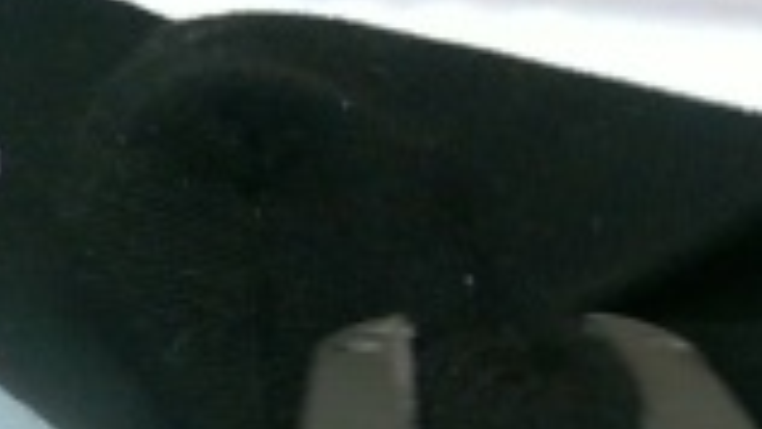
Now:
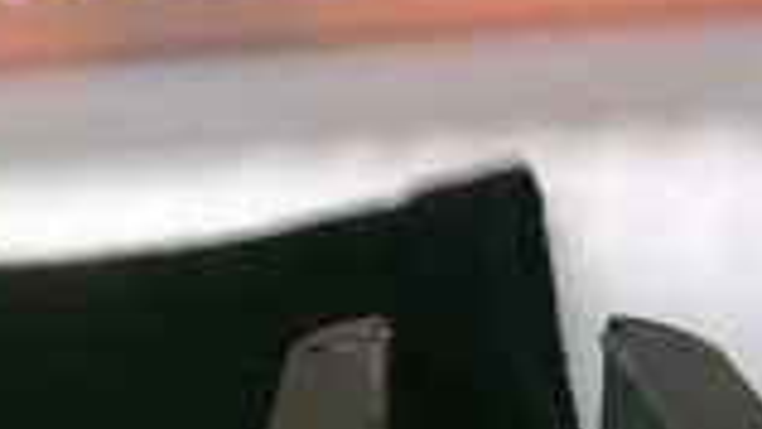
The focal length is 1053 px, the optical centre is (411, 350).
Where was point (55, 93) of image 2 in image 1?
out of view
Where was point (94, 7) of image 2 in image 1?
out of view
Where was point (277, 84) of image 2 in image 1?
out of view
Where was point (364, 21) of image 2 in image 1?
out of view
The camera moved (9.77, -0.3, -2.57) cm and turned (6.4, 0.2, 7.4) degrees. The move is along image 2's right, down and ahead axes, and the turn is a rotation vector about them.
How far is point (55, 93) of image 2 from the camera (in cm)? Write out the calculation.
Match in image 1: out of view, so can't triangulate
Estimated depth ≈ 20.7 cm
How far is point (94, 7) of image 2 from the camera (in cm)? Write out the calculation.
Match in image 1: out of view, so can't triangulate
Estimated depth ≈ 19.8 cm
